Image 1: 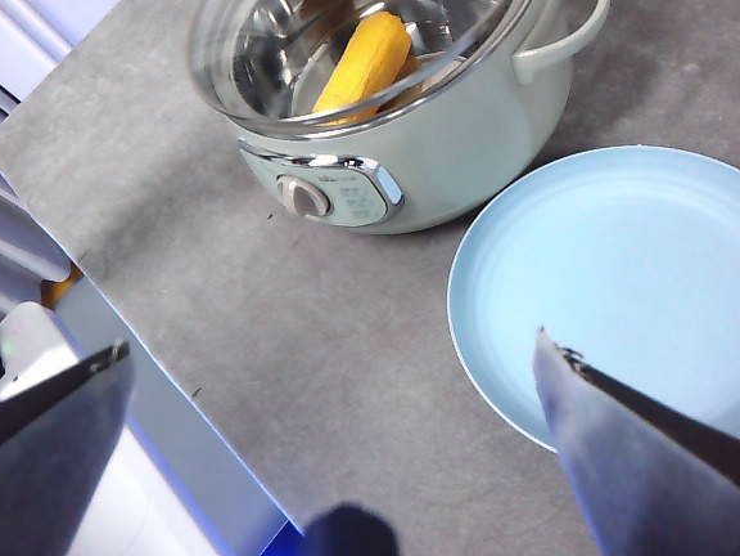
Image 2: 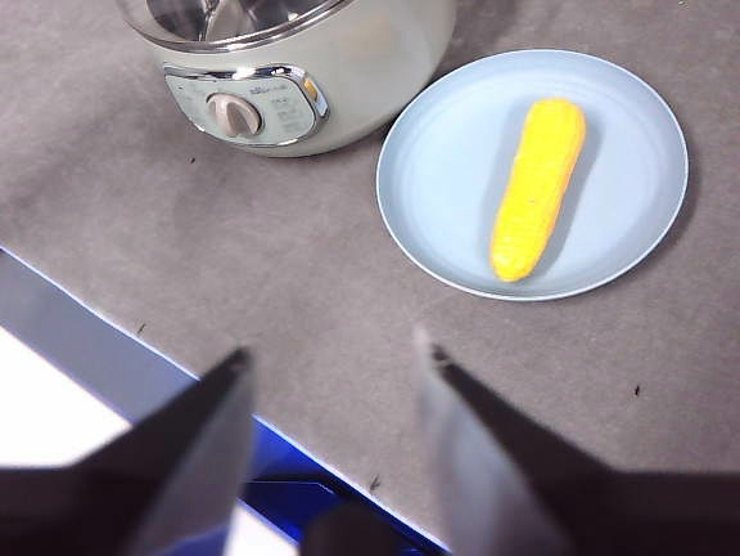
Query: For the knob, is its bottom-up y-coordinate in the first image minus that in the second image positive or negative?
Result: negative
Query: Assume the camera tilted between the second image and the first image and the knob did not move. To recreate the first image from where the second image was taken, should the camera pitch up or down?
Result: up
